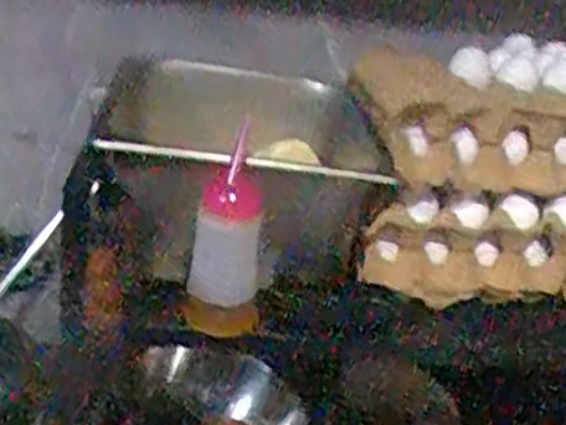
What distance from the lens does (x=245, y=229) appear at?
673 millimetres

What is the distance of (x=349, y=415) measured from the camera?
0.989 m

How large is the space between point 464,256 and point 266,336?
0.330 metres

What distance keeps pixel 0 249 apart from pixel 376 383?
1.617 feet

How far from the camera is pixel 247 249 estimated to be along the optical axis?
67.2cm

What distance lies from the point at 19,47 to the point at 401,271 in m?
0.524

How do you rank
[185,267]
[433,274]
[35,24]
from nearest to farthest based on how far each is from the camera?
[185,267] < [433,274] < [35,24]

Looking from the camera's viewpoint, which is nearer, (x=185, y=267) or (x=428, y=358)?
(x=185, y=267)

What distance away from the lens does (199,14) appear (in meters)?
0.774

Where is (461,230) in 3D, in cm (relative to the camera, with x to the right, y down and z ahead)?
(16.5, 1.7, 74.0)

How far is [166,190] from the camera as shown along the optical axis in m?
0.725

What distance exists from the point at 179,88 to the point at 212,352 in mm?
365

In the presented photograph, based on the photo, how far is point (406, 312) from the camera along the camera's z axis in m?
0.863

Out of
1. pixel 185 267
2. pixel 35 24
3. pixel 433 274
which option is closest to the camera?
pixel 185 267

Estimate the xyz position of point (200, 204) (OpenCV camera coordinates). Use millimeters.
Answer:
(-71, -7, 701)

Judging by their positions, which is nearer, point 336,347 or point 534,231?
point 534,231

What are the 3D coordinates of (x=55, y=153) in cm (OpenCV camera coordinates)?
(-27.3, -7.1, 97.5)

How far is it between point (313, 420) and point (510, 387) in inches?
10.90

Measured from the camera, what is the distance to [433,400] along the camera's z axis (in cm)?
91.7

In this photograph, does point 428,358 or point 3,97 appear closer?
point 428,358

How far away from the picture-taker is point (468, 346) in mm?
840

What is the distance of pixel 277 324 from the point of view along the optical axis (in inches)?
39.33

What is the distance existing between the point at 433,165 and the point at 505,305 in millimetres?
164
